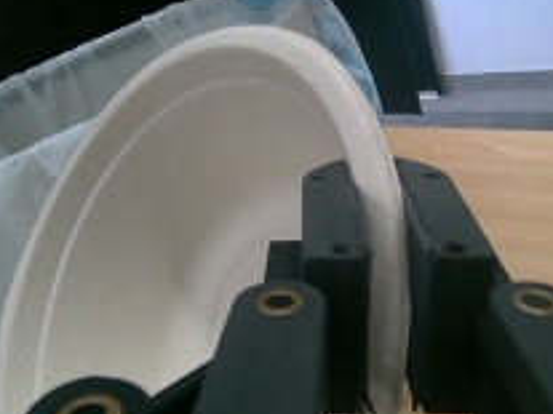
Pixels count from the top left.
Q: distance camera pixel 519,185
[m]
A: 0.486
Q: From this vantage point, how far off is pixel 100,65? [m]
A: 0.374
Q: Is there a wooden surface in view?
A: Yes, a light wooden surface is visible on the right.
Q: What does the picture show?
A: A dark gripper holds an off-white bowl by its rim, with a translucent plastic liner and a wooden surface behind it.
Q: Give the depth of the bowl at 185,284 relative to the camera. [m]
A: 0.205
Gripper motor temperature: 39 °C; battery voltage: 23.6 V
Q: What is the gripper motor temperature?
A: The gripper motor temperature is 39 °C.
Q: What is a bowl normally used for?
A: A bowl is normally used for holding or serving food.
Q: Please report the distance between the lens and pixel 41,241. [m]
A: 0.199
